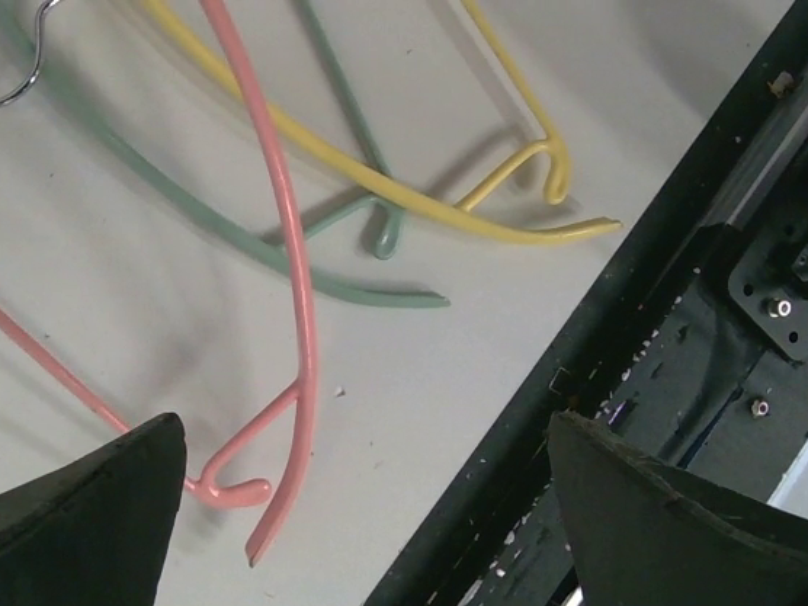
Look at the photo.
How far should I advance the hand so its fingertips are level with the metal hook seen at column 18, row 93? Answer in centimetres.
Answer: About 14.6cm
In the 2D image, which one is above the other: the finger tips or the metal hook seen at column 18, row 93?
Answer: The metal hook seen at column 18, row 93
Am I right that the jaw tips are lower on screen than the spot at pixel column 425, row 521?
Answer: No
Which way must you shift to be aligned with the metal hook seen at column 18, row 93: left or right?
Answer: Left
